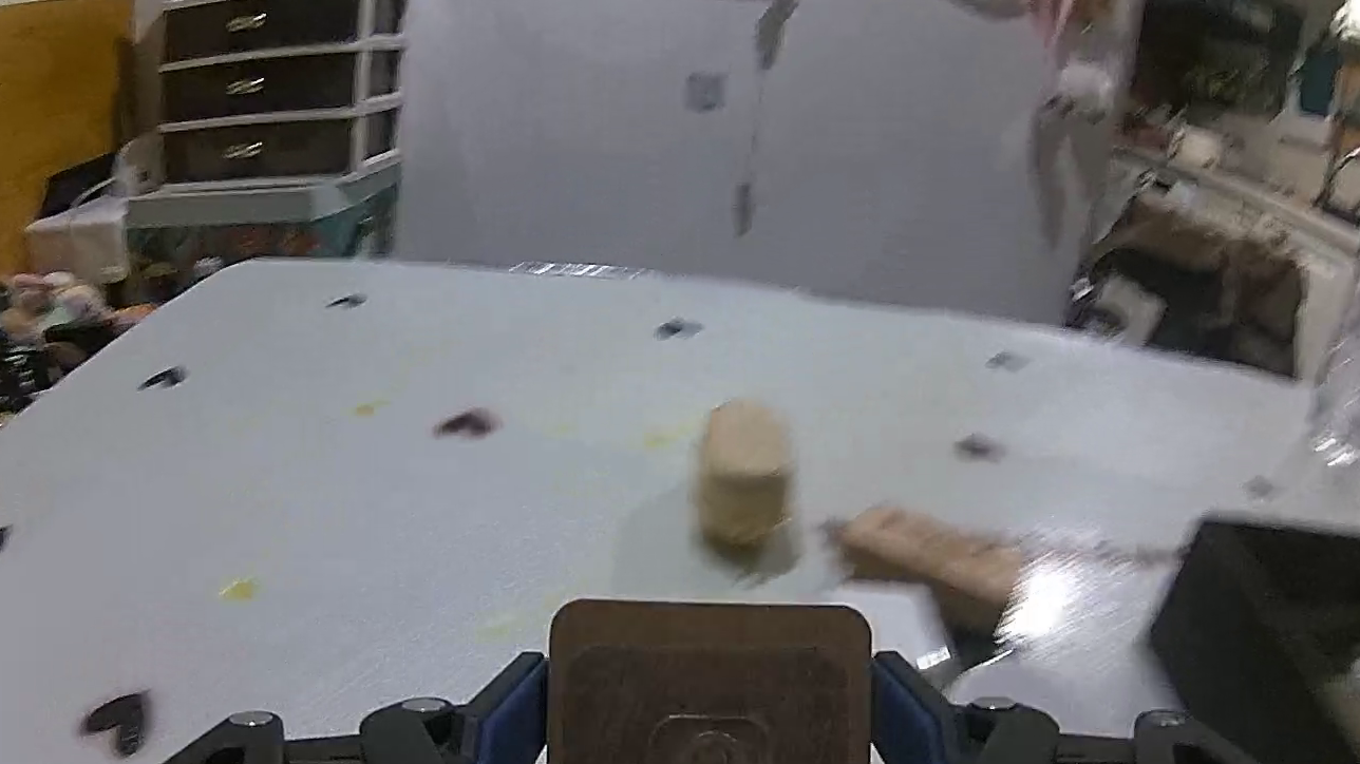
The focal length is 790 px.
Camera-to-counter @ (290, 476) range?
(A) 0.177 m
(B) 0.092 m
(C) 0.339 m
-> (C) 0.339 m
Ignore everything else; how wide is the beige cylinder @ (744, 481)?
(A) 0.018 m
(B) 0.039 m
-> (B) 0.039 m
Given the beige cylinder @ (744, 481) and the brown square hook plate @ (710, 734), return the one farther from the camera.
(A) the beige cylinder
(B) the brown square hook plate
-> (A) the beige cylinder
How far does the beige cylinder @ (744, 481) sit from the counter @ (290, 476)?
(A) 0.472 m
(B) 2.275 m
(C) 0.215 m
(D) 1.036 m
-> (C) 0.215 m
